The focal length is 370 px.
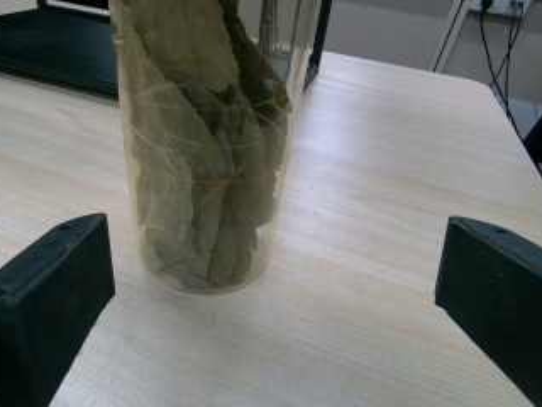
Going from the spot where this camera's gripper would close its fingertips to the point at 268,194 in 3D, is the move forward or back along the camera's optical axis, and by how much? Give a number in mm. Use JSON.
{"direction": "forward", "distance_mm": 32}

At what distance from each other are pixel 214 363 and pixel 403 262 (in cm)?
11.0

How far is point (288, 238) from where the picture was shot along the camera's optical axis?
0.639 ft

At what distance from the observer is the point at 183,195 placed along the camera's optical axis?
130 mm

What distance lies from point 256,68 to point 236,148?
0.026 meters

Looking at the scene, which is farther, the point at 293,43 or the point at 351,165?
the point at 351,165

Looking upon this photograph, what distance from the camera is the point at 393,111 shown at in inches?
14.30

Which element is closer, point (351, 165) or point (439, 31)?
point (351, 165)

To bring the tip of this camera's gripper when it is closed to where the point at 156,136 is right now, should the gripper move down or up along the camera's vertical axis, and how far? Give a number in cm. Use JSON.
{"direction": "up", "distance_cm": 2.9}

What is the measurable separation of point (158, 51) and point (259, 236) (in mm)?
82

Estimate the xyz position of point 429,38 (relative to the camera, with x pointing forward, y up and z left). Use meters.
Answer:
(1.501, 0.651, -0.619)

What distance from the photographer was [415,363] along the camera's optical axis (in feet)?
0.486

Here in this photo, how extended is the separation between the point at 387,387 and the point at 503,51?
167.7cm

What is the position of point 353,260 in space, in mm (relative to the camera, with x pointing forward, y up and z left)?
(188, -28, -41)

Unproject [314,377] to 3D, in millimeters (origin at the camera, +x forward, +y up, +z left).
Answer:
(136, -64, -16)

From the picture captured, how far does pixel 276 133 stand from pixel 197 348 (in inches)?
3.36

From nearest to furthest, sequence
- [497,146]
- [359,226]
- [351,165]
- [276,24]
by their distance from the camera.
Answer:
[276,24] → [359,226] → [351,165] → [497,146]

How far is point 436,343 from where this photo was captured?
157 millimetres

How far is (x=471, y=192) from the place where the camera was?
0.259 m

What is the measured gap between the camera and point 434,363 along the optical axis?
0.149 m

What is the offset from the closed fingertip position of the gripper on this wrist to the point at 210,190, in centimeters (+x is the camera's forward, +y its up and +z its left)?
(1.7, 1.1, 2.0)

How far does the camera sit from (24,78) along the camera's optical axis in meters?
0.312

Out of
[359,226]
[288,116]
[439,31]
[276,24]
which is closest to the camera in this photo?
[276,24]

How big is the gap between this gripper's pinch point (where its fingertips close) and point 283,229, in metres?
0.087

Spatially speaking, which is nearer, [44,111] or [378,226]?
[378,226]

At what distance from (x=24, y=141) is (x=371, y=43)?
158.6 cm

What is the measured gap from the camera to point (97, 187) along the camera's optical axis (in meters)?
0.204
